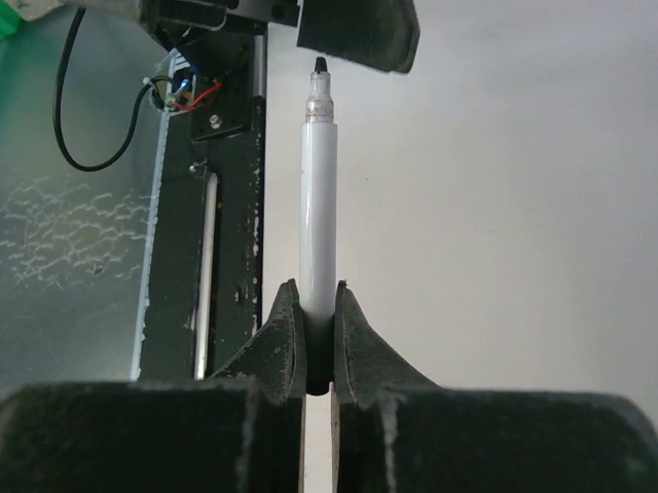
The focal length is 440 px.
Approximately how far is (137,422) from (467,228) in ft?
1.120

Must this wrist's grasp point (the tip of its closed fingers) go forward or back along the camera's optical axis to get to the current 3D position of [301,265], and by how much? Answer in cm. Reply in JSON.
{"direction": "back", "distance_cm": 3.5}

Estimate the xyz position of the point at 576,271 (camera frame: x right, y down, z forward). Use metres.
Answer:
(0.175, 0.018, 0.312)

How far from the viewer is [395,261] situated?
0.360 meters

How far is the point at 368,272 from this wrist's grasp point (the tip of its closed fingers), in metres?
0.218

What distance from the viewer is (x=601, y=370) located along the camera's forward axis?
287mm

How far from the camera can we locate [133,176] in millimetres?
492

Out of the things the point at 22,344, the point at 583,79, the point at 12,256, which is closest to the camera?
the point at 583,79

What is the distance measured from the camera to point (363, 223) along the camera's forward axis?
0.381 meters

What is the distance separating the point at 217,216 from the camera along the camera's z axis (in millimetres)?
436

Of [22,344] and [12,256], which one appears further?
[12,256]

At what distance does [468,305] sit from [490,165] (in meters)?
0.117

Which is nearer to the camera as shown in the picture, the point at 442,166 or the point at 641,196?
the point at 641,196

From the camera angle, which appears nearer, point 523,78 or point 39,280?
point 523,78

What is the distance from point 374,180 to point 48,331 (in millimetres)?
369

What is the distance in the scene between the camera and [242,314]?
38.8 cm

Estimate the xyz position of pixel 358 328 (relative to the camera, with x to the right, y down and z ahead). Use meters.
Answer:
(0.007, 0.020, 0.106)

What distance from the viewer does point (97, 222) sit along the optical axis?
0.487 meters

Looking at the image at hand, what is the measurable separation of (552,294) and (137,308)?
0.363m

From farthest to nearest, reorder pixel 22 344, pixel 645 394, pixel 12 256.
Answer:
pixel 12 256
pixel 22 344
pixel 645 394

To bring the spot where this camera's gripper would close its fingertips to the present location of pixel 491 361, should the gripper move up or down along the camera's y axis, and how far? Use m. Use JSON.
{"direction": "down", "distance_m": 0.064}

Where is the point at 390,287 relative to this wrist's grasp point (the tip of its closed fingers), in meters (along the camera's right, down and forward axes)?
(0.051, 0.015, 0.204)

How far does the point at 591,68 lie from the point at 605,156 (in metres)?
0.083

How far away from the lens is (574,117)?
13.81 inches

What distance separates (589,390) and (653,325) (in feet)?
0.195

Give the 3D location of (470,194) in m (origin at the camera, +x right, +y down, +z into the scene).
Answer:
(0.114, -0.042, 0.358)

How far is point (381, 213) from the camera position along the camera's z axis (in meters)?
0.379
